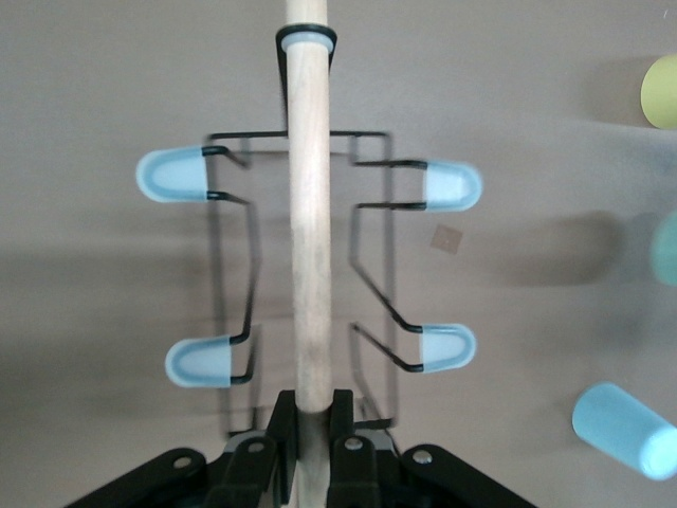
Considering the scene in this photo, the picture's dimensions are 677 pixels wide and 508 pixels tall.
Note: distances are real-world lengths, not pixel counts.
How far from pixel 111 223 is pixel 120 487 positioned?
28.0 cm

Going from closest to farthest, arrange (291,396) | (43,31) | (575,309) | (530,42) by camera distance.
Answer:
1. (291,396)
2. (43,31)
3. (530,42)
4. (575,309)

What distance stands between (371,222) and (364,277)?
0.170 feet

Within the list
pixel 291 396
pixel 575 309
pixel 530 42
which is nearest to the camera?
pixel 291 396

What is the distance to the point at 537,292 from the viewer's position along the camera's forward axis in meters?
0.435

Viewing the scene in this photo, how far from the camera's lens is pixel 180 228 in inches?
13.57

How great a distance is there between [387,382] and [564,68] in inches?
14.04

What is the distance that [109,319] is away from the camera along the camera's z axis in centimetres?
34.3

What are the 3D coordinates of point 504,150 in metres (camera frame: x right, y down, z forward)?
(0.159, -0.105, 0.399)

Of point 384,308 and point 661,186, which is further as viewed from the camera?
point 661,186

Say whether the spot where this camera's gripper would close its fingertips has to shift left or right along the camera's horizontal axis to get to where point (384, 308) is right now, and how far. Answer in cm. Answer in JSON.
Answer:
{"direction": "right", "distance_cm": 5.2}

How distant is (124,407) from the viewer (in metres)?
0.357

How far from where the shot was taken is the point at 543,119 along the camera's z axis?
0.404 metres

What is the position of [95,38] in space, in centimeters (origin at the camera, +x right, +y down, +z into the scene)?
(-18.7, -16.7, 30.9)

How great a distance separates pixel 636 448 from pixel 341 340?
0.294 metres

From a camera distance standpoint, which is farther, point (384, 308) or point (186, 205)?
point (384, 308)

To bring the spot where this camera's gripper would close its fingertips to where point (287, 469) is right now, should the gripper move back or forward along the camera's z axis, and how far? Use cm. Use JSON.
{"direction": "back", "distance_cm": 3.4}

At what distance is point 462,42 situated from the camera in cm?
37.3

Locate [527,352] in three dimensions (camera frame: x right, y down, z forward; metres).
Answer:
(0.202, 0.103, 0.445)

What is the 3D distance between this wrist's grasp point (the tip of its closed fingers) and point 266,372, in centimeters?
23.0

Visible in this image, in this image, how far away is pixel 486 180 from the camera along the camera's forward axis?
0.400 meters

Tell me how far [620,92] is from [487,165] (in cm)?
16.8

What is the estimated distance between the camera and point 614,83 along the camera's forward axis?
0.416 m

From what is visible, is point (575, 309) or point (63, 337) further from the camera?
point (575, 309)

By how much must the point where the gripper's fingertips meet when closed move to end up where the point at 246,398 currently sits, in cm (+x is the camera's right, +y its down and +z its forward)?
(-7.8, 6.8, 21.7)

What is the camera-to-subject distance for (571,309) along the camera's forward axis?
0.449 m
